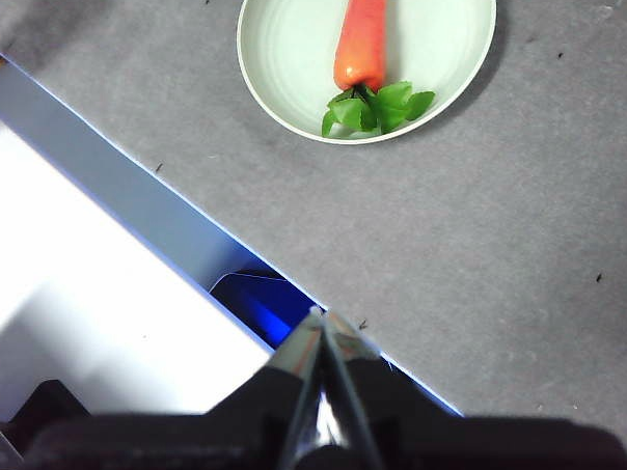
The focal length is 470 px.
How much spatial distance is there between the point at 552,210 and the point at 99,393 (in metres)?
0.38

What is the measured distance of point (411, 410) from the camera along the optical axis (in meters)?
0.08

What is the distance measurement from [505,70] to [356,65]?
0.376 feet

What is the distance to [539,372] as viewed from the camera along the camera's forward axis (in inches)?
12.12

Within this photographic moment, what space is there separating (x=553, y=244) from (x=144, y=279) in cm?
32.2

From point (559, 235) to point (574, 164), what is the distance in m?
0.05

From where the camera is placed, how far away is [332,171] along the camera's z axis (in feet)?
1.21

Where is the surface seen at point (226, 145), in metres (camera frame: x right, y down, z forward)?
(-0.072, -0.075, 0.393)

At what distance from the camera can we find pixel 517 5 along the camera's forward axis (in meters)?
0.36

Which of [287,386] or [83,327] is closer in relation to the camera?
[287,386]

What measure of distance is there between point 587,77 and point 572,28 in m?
0.04

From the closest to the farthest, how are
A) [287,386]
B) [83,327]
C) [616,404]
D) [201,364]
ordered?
[287,386]
[616,404]
[201,364]
[83,327]

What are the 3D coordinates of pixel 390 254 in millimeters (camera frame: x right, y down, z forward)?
(57, 15, 345)

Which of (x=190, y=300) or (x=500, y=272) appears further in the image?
(x=190, y=300)

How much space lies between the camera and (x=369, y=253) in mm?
349

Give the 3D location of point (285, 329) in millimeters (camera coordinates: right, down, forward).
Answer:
(-52, 179, 887)

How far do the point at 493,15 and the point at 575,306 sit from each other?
0.696 ft

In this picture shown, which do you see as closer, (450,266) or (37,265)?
(450,266)

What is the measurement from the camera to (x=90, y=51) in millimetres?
442

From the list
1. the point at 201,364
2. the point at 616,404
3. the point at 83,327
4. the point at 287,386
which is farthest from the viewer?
the point at 83,327

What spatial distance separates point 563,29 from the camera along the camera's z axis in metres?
0.35

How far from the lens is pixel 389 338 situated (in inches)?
13.15

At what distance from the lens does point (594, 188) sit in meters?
0.32
